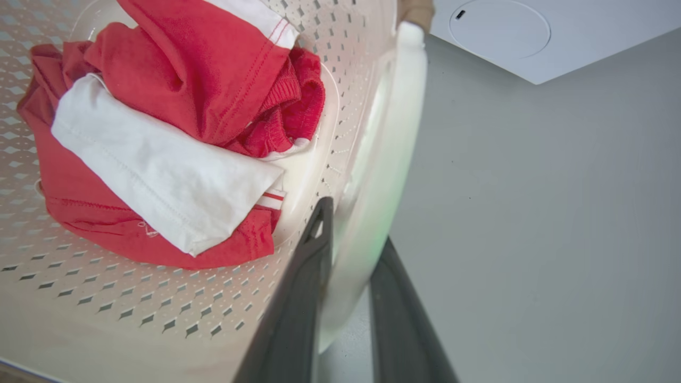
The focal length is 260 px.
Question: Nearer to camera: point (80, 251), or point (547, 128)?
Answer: Point (80, 251).

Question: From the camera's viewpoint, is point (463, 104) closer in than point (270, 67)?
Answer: No.

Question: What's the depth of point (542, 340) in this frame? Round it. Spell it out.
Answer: Forty-two centimetres.

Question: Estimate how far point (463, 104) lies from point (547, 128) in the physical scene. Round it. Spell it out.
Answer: Fifteen centimetres.

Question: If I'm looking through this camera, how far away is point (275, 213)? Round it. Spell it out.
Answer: Twenty-five centimetres.

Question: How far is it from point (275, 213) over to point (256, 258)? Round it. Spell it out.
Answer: Five centimetres.

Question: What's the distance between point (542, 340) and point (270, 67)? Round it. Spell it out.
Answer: Fifty-seven centimetres.

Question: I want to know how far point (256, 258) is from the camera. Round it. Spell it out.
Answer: Twenty-three centimetres.

